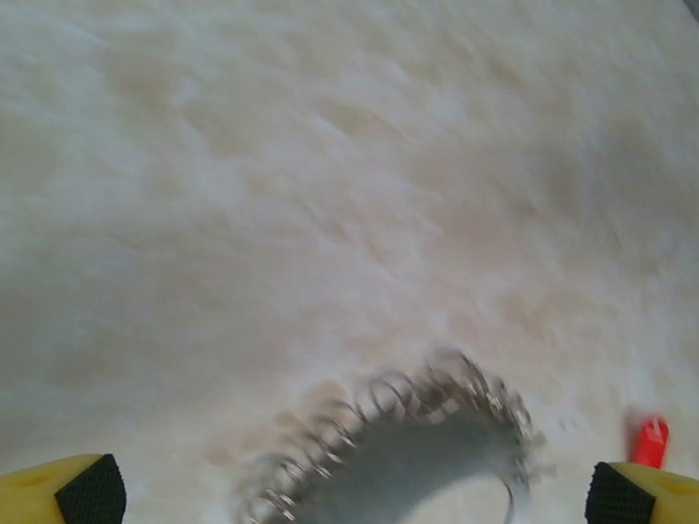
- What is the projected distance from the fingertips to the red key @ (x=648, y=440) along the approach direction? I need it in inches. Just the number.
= 6.9
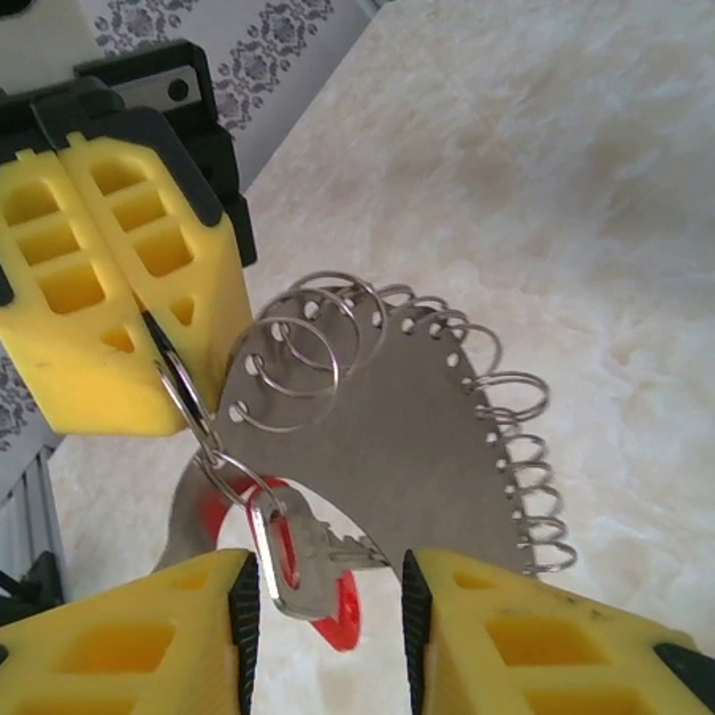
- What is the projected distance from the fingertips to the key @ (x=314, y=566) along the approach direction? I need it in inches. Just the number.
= 1.0
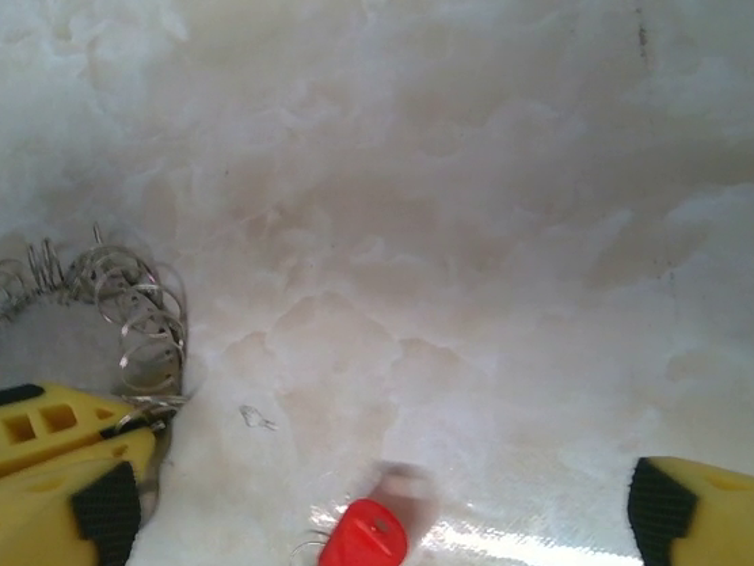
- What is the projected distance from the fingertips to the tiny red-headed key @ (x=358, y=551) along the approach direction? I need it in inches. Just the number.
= 1.6
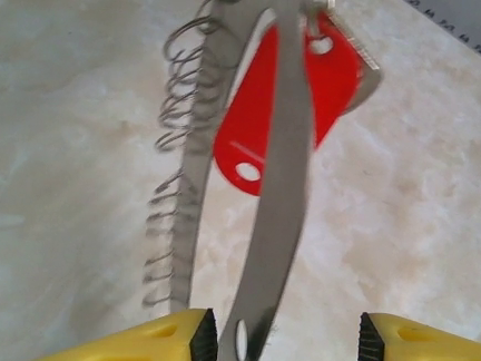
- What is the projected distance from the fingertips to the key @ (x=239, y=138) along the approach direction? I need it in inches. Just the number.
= 1.1
